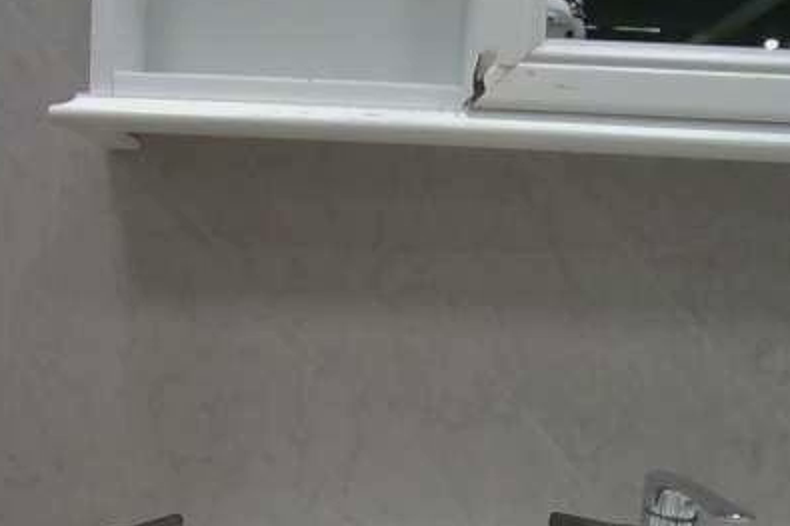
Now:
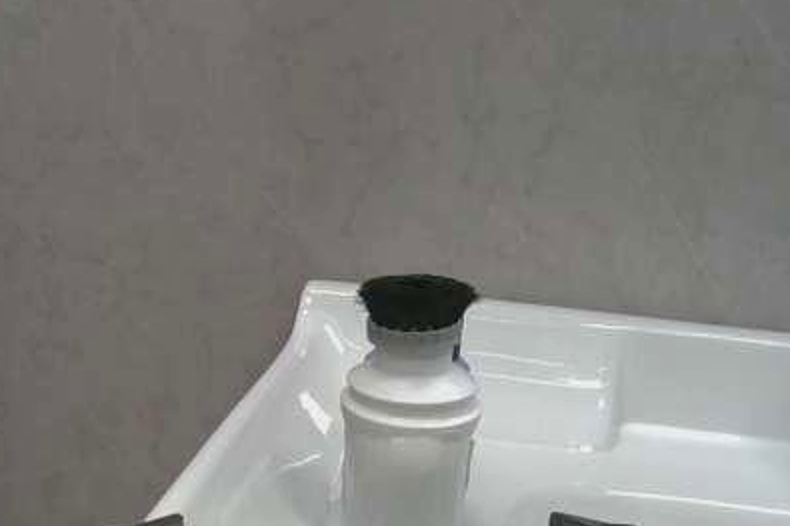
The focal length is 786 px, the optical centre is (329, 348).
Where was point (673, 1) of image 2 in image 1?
[430, 357]
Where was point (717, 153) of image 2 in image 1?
[474, 459]
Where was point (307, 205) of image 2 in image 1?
[174, 508]
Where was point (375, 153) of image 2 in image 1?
[225, 467]
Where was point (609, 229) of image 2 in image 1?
[404, 516]
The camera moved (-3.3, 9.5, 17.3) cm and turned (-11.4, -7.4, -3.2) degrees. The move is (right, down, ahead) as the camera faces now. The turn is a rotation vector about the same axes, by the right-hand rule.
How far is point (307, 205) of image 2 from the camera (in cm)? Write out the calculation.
Match in image 1: (174, 508)
Lens distortion: small
Corrected for the turn = (174, 508) rotated by (11.4, 7.4, 3.2) degrees = (276, 342)
Shift in y = 342 - 205 = 137 px
Pixels from centre = 342 - 348 = -6 px
Depth = (focal length × move down - pixels from centre × move ahead) / shift = (786 × 9.5 - (-6) × 17.3) / 137 = (7467 - (-103.8)) / 137 = 7570.8 / 137 = 55.3 cm
